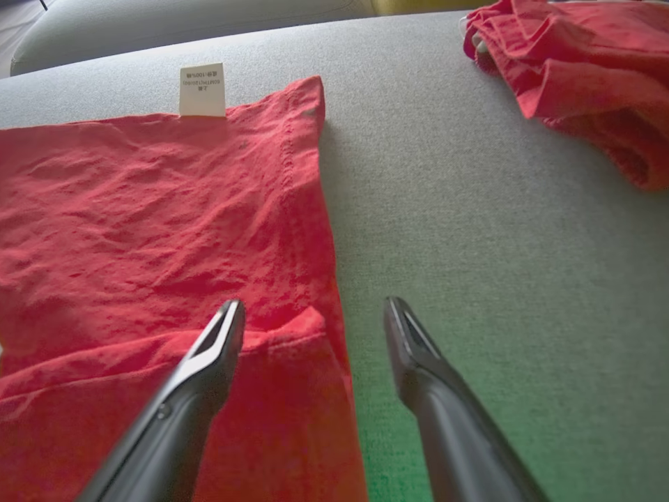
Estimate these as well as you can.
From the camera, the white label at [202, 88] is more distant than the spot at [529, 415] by 3.1 inches.
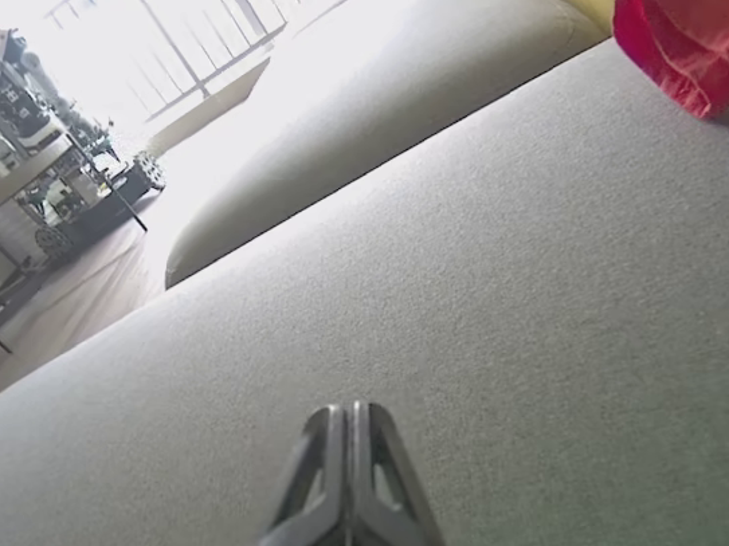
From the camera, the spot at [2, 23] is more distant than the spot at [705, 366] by 142.0 inches.
